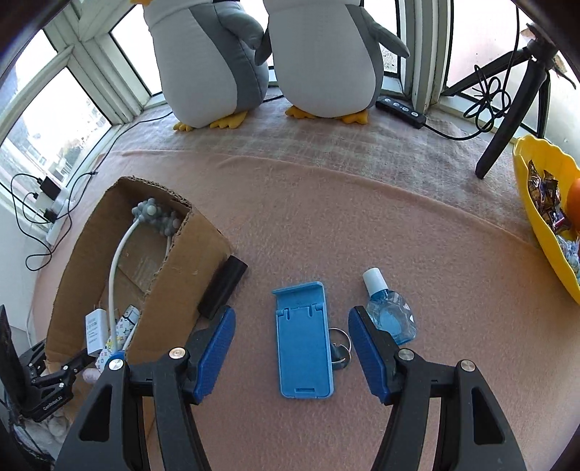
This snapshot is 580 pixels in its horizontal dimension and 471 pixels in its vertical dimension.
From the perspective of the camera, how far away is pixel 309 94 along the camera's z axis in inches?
8.20

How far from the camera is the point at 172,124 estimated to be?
341 millimetres

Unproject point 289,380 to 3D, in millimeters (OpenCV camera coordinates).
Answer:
(-1, 85, 131)

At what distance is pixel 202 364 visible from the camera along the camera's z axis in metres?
0.069

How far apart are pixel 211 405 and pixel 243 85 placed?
1.142 ft

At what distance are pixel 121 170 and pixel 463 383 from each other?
0.518 m

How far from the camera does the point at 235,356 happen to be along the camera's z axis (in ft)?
0.497

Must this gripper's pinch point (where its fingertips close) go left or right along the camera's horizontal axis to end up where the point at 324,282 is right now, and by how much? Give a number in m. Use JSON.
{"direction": "right", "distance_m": 0.023}

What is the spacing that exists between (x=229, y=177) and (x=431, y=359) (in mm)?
250

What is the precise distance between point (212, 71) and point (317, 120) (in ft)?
0.502

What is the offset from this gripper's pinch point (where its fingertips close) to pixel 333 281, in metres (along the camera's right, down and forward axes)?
(0.029, -0.015, 0.030)

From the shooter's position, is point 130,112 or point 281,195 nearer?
point 281,195

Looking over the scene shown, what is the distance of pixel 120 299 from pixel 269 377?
7.29 inches

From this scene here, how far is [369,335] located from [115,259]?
0.618 feet

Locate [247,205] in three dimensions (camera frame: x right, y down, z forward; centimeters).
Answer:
(-4.1, -4.3, 20.4)

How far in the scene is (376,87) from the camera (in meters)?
0.184

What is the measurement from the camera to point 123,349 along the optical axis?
0.143 meters

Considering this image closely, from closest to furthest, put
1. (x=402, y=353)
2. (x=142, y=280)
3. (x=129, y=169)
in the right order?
(x=402, y=353) → (x=142, y=280) → (x=129, y=169)

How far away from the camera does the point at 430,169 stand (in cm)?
18.2

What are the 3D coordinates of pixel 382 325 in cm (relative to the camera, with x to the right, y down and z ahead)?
(5.8, 4.7, 12.9)

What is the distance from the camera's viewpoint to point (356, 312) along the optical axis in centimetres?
10.4

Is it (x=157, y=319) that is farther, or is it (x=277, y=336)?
(x=277, y=336)

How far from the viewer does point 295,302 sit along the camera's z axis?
0.497ft

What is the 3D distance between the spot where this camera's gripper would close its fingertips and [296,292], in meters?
0.026

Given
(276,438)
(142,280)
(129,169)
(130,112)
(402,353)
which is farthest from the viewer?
(130,112)

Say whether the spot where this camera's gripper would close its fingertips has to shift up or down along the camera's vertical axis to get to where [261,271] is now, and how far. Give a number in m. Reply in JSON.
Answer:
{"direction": "up", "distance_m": 0.021}

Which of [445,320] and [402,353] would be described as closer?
[402,353]
